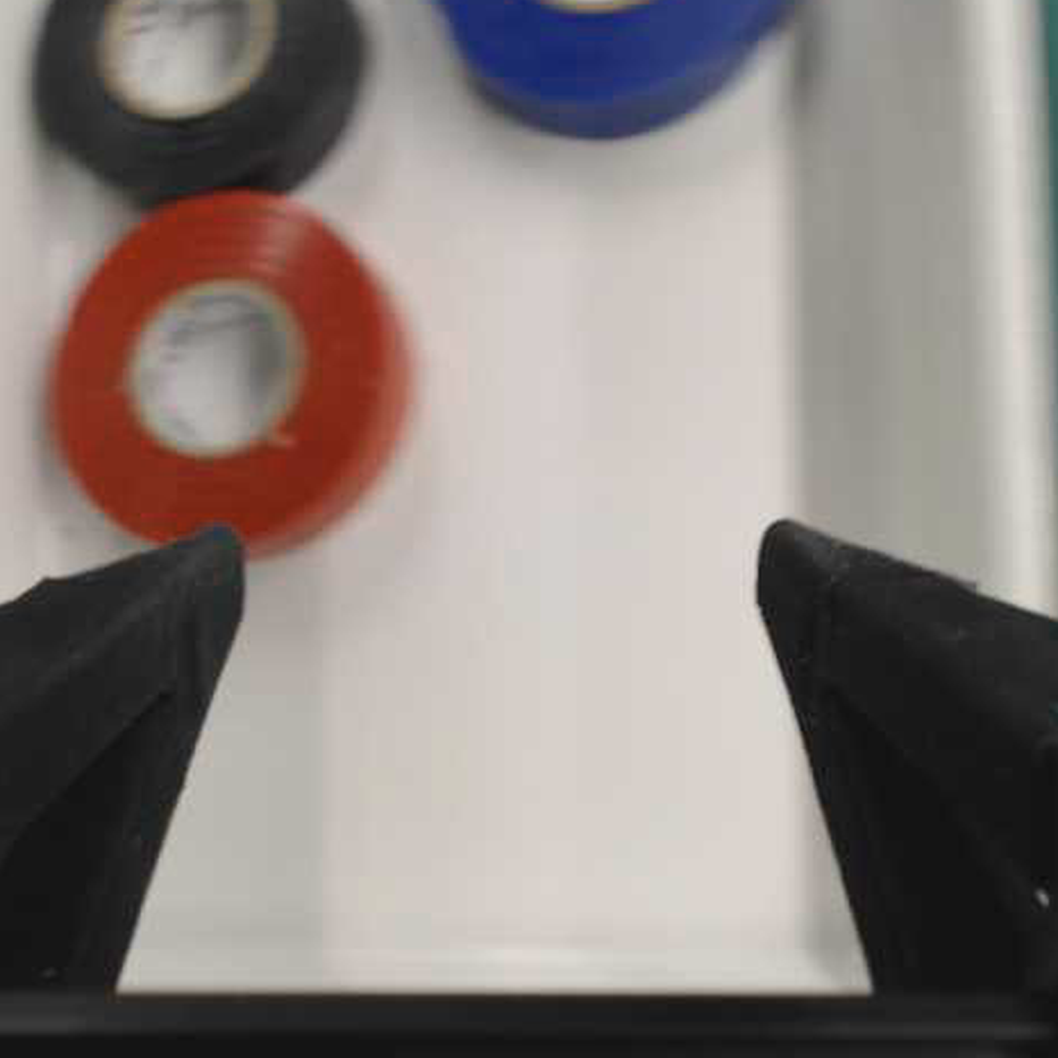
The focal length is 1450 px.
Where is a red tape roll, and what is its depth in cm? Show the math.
Location: (248, 246)
Opposite edges: (102, 508), (352, 258)
Size in the image = √((352 - 102)² + (508 - 258)²) = 354 px
Actual size ≈ 7.0 cm
Depth = focal length × actual size / size in the image = 1450 × 7.0 / 354 = 28.7 cm
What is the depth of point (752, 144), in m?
0.290
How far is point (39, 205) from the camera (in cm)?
31.6
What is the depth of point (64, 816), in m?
0.134
